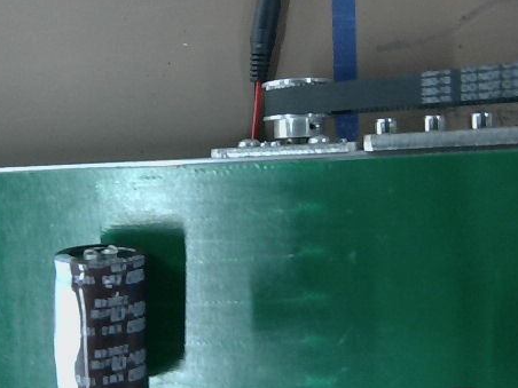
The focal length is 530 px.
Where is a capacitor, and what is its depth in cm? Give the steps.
Pixel: (99, 277)
Endpoints: (56, 329), (145, 327)
Size in the image = √((145 - 56)² + (329 - 327)²) = 89 px
Actual size ≈ 3.1 cm
Depth = focal length × actual size / size in the image = 530 × 3.1 / 89 = 18.5 cm
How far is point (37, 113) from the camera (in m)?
0.271
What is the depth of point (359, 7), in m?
0.225
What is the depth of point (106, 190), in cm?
19.6
